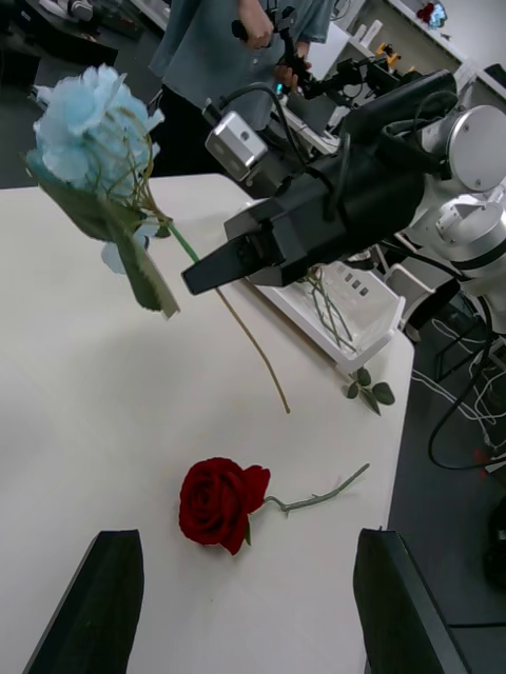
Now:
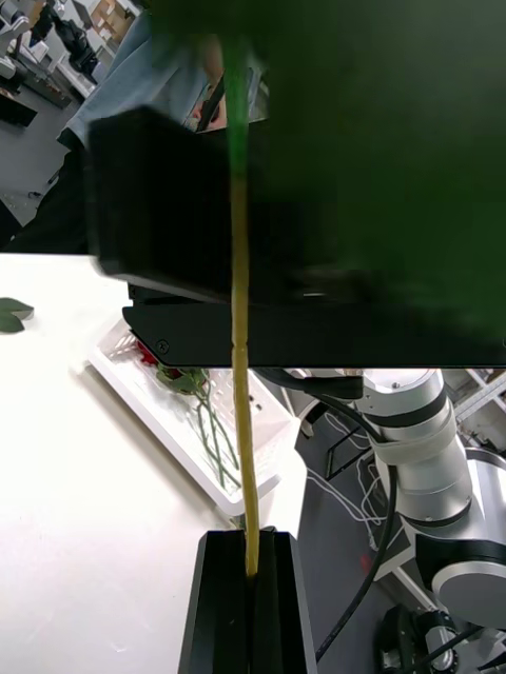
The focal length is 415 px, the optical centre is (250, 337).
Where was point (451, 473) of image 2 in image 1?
out of view
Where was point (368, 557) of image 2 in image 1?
[482, 451]
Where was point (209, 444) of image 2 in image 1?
[325, 320]
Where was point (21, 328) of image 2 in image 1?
[168, 233]
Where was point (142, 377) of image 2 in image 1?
hidden
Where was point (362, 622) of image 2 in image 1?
[476, 505]
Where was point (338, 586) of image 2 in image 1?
[451, 474]
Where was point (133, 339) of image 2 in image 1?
hidden
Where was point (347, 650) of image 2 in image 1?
[461, 525]
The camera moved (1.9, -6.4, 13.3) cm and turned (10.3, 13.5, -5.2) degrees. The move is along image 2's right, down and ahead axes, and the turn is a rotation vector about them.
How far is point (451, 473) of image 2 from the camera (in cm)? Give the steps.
Same point in image 1: out of view, so can't triangulate
Estimated depth ≈ 31.1 cm
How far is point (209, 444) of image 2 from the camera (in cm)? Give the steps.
Same point in image 1: (325, 320)
Lens distortion: small
Without the rotation = (325, 320) rotated by (-10.3, -13.5, 5.2) degrees = (224, 397)
Disparity in y = 397 - 444 = -47 px
Pixels from centre = 397 - 337 = 60 px
Depth = (focal length × move down - pixels from centre × move ahead) / disparity = (415 × (-6.4) - 60 × 13.3) / (-47) = (-2656 - 798) / (-47) = -3454 / (-47) = 73.5 cm
